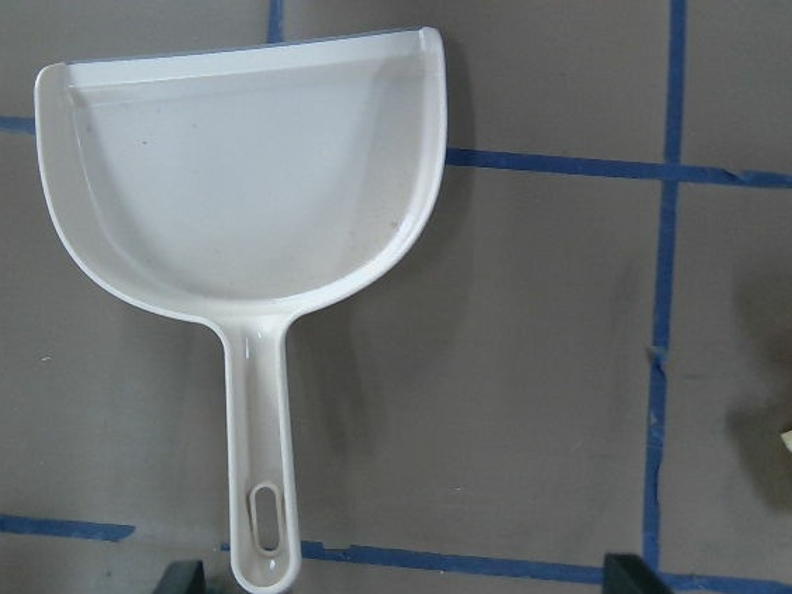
Prompt: How far must you still advance to be level with the dustpan handle?
(A) 0.67 metres
(B) 0.33 metres
(C) 0.16 metres
(D) 0.08 metres
Response: (C)

Prompt: For the next grasp on the dustpan handle, shift left or shift right?
(A) left
(B) right
Response: (A)

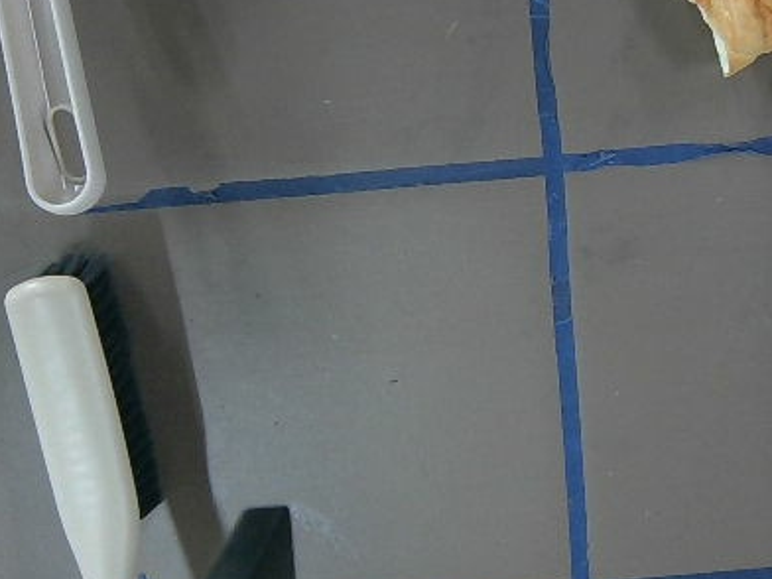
Prompt: How far must you still advance to be level with the dustpan handle seen at x=62, y=154?
(A) 0.26 metres
(B) 0.37 metres
Response: (A)

Prompt: For the next grasp on the brush handle seen at x=48, y=310, shift left or shift right?
(A) left
(B) right
Response: (A)

